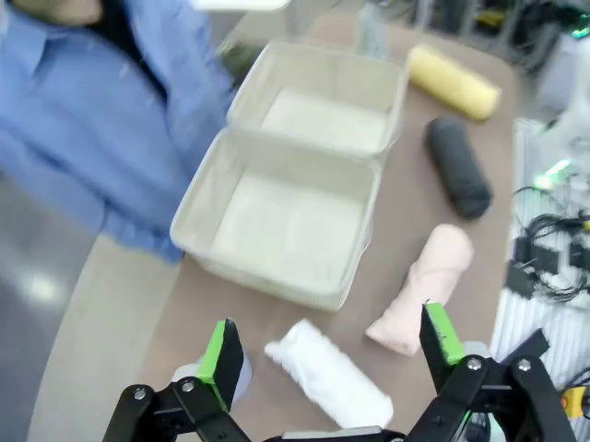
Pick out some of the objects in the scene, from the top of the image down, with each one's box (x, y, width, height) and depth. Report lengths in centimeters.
clear plastic bottle: [356, 0, 33, 60], 59.1 cm
white plastic bin: [229, 42, 179, 118], 69.8 cm
yellow rolled towel: [409, 45, 93, 76], 63.9 cm
dark gray rolled towel: [426, 116, 67, 102], 57.1 cm
white plastic bin: [171, 128, 210, 183], 62.4 cm
pink rolled towel: [366, 224, 108, 131], 49.5 cm
white rolled towel: [265, 320, 128, 108], 45.3 cm

